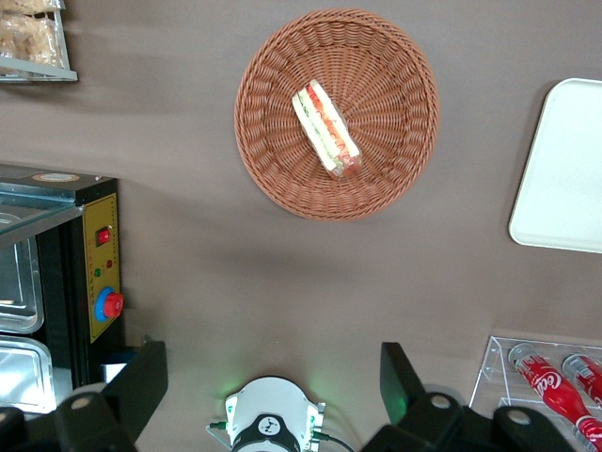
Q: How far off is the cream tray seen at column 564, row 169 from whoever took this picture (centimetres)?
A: 58.8 cm
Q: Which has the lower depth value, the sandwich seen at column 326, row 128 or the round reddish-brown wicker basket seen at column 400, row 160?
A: The sandwich
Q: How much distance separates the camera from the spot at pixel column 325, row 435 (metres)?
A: 0.750 m
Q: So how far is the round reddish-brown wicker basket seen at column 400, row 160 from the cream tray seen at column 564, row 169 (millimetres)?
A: 274 mm
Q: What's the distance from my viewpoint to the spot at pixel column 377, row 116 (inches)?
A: 22.0 in
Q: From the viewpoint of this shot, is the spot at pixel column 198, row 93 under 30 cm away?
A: No
